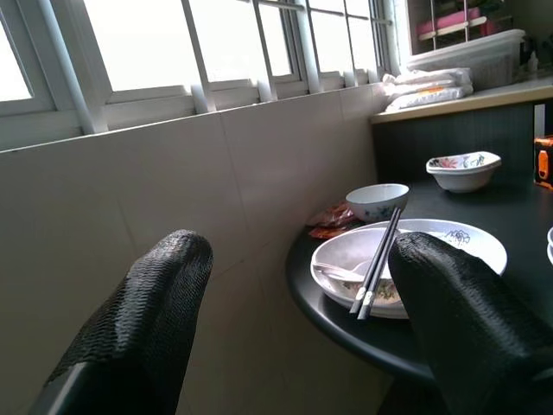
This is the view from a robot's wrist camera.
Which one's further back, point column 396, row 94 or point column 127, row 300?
point column 396, row 94
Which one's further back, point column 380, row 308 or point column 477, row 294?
point column 380, row 308
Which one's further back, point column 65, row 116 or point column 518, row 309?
point column 65, row 116
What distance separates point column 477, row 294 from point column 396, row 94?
about 99.9 centimetres
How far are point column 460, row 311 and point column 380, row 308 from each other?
about 28.2 centimetres
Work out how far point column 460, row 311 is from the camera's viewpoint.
about 6.8 centimetres
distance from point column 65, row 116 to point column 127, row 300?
about 44.6 centimetres
